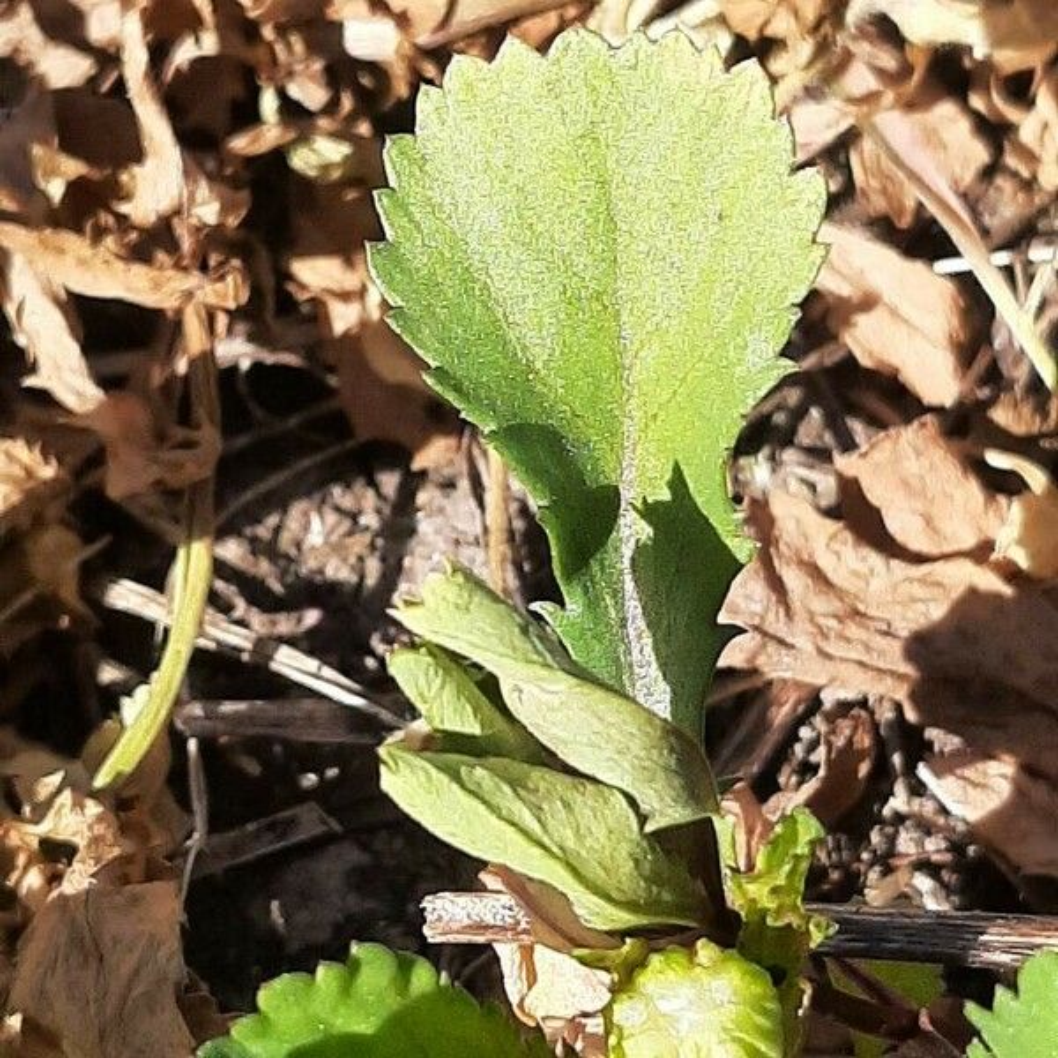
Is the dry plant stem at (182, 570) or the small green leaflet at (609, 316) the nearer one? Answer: small green leaflet
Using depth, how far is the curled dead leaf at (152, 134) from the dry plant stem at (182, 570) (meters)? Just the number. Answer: 0.035
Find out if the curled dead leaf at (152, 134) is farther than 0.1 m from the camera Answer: yes
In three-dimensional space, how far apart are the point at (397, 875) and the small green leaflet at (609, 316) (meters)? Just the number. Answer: 0.060
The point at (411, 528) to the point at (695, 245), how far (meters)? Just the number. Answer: 0.062
